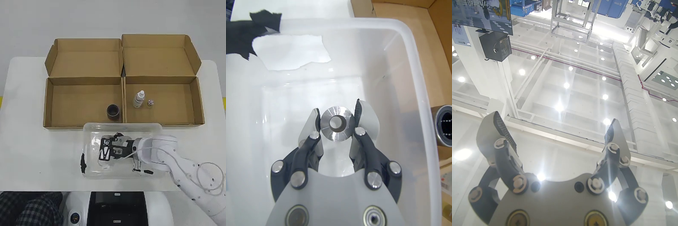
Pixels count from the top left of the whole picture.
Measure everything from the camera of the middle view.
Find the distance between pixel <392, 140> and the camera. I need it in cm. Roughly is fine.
about 13 centimetres
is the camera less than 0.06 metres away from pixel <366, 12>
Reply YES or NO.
NO
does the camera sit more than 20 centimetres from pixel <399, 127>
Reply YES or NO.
NO
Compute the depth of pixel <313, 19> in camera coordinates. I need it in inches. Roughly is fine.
about 3 inches
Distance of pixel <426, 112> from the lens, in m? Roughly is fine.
about 0.08 metres
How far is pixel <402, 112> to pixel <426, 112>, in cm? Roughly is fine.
about 2 centimetres
